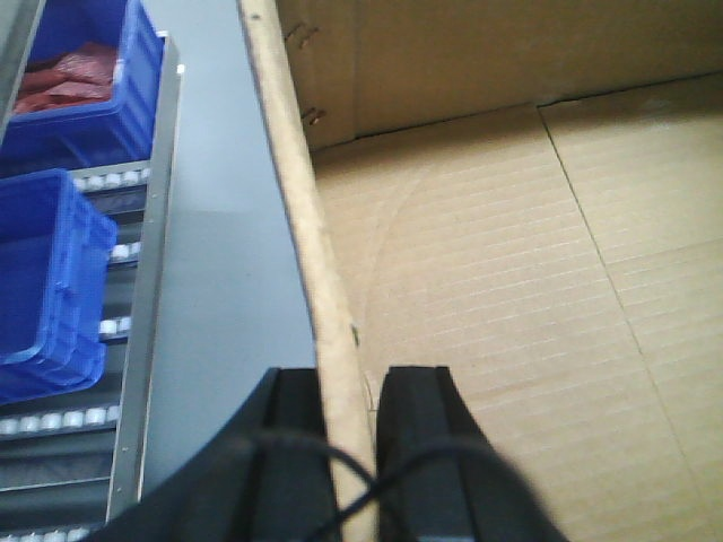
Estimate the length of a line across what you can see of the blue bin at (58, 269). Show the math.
True size: about 35.1 cm
Edge pixels: (58, 169), (58, 392)
Size in the image = 392 - 169 = 223 px
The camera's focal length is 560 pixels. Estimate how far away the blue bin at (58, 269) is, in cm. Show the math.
Distance = focal length * true size / size in the image = 560 * 35.1 / 223 = 88.1 cm
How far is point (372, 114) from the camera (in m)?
0.31
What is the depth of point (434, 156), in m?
0.32
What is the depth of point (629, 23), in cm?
30.2
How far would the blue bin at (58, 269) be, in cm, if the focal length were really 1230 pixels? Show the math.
Distance = focal length * true size / size in the image = 1230 * 35.1 / 223 = 193.6 cm
